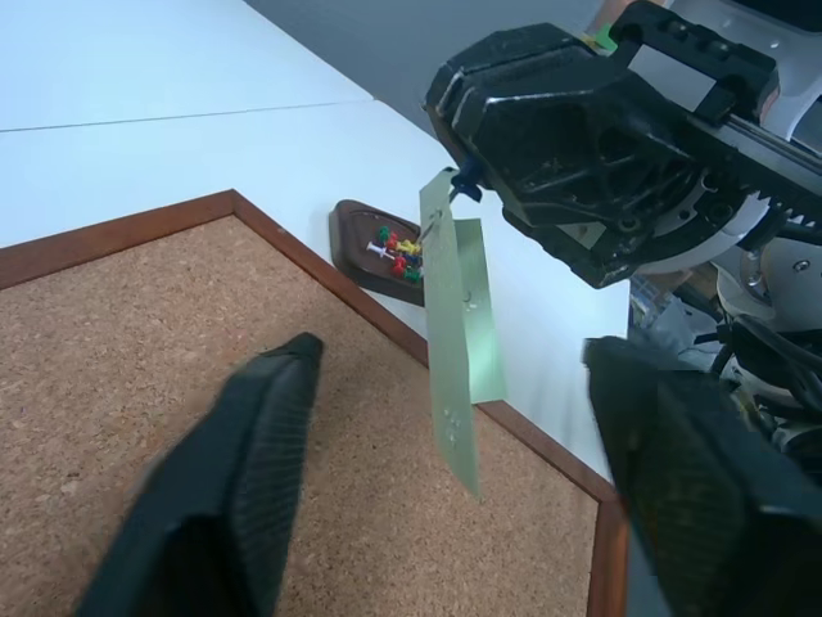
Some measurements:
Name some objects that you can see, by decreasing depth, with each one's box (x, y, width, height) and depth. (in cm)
dark brown tray: [329, 201, 95, 105]; 36.1 cm
red push pin: [392, 255, 14, 23]; 34.2 cm
cork board: [0, 216, 599, 401]; 18.8 cm

